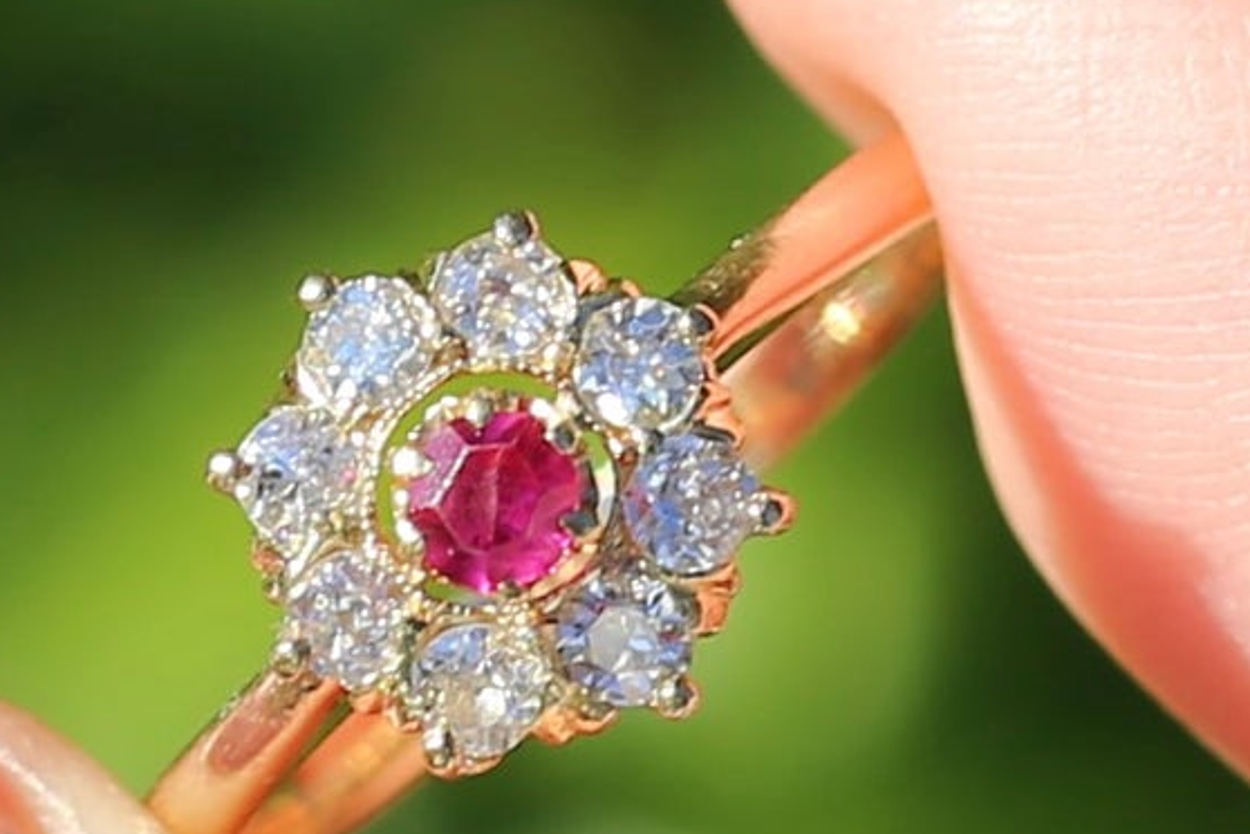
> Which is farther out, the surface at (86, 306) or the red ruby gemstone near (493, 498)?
surface at (86, 306)
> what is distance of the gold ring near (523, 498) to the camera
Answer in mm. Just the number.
98
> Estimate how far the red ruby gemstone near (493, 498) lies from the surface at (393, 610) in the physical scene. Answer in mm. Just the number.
3
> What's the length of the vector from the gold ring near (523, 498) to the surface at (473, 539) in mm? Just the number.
1
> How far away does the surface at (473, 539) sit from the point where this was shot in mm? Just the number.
98
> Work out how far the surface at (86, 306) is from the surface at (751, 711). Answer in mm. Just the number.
20
